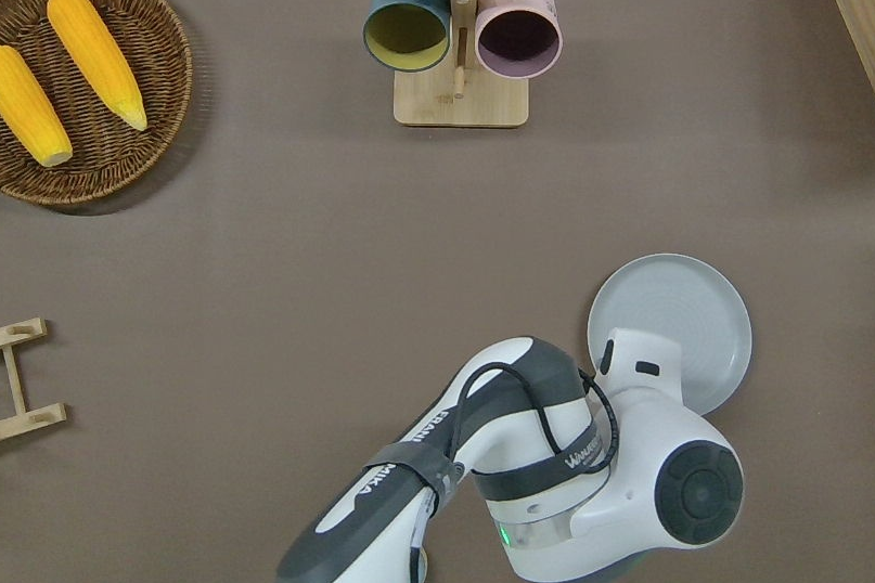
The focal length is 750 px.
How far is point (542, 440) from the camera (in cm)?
52.0
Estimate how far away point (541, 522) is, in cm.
52.1
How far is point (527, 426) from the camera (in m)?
0.517
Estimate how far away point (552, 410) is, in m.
0.525
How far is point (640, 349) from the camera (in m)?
0.657
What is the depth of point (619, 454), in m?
0.550
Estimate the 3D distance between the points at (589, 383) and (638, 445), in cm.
18.1
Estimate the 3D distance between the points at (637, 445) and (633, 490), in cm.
3.4
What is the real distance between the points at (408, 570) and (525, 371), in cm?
15.2
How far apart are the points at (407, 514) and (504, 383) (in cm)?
11.3
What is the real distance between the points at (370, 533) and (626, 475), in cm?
19.2
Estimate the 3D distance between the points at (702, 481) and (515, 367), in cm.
14.5
